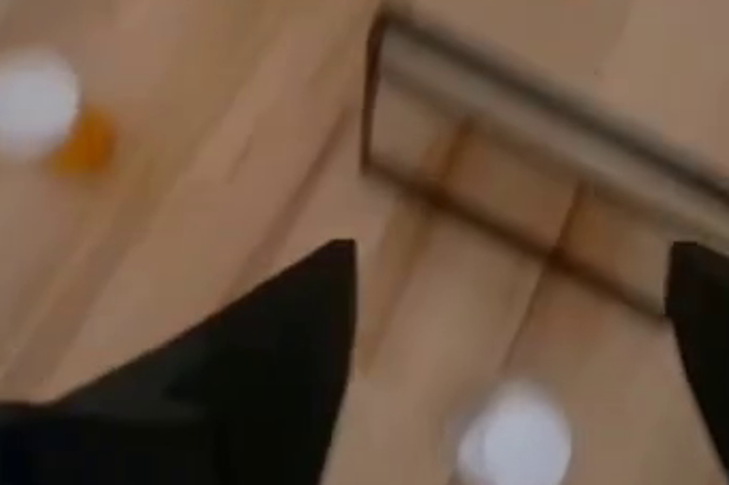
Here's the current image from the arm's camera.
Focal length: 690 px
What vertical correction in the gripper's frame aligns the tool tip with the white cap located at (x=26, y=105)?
down by 1.2 inches
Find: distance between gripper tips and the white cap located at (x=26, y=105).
11.6 inches
